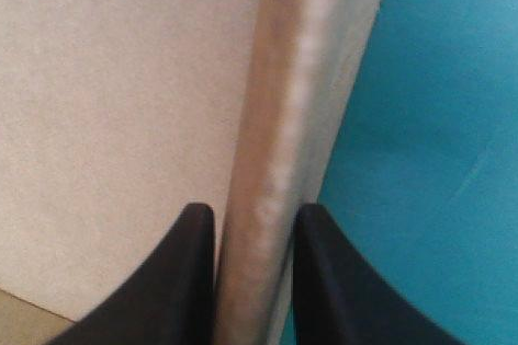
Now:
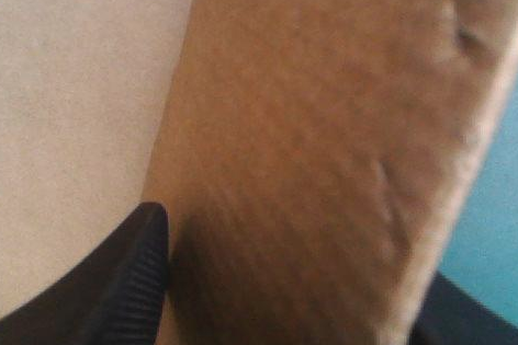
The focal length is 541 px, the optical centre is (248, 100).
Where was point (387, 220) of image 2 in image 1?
moved
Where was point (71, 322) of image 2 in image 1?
on the gripper
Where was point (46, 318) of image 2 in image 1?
on the gripper
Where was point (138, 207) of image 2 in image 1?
on the gripper
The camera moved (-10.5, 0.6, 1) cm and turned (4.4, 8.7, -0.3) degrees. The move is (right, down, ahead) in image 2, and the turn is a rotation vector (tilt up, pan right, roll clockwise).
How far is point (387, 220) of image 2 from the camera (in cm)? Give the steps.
Match in image 1: it moved, so can't triangulate
Estimated depth ≈ 6.8 cm
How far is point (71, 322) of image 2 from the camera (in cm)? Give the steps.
Match in image 1: it moves with the camera, so can't triangulate
Estimated depth ≈ 7.3 cm
